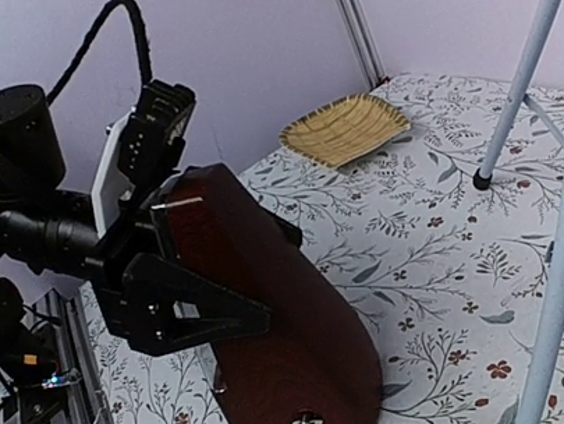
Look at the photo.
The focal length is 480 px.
Relative to the camera, the surface at (418, 159) sits at a depth of 58.7 centimeters.
Comparing how far the surface at (217, 247) and the surface at (11, 82) are from the camera, the nearer is the surface at (217, 247).
From the viewpoint of this photo, the surface at (130, 190) is 25.8 centimeters away.
The range from the camera to the surface at (190, 253) is 24.8 centimeters.
The distance between the lens and the surface at (412, 191) is 53.3 centimeters.
The camera's distance to the surface at (142, 327) comes out to 25.5 centimeters.
